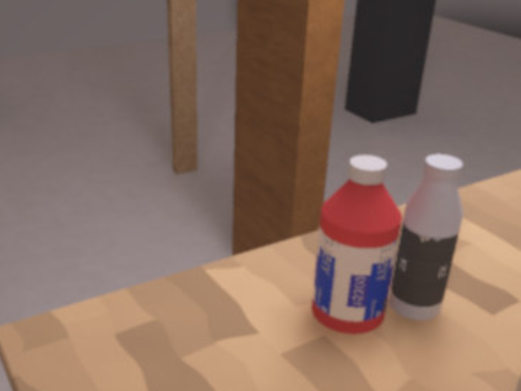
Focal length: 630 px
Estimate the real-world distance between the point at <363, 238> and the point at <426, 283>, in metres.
0.09
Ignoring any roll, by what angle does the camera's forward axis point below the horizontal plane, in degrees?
28
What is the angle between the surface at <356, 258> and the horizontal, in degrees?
90
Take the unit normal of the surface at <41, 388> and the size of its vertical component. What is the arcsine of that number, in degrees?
90
